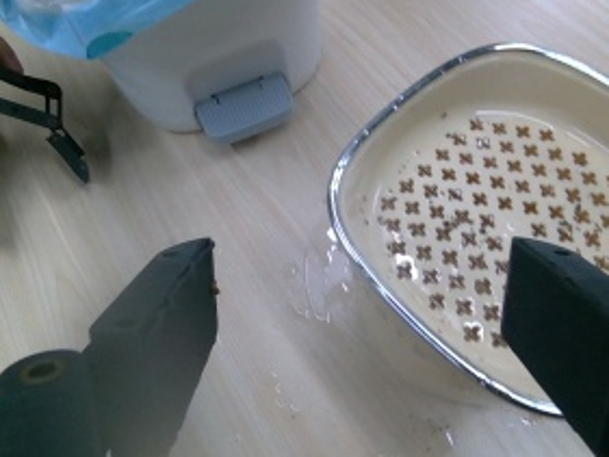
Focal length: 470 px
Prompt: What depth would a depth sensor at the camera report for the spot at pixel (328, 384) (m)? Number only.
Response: 0.284

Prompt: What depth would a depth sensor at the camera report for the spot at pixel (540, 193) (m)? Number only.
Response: 0.212

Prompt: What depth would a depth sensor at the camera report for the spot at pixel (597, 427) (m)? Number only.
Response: 0.072

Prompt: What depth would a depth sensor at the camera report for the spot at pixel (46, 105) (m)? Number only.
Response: 0.342

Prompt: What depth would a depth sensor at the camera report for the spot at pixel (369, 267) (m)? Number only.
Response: 0.176

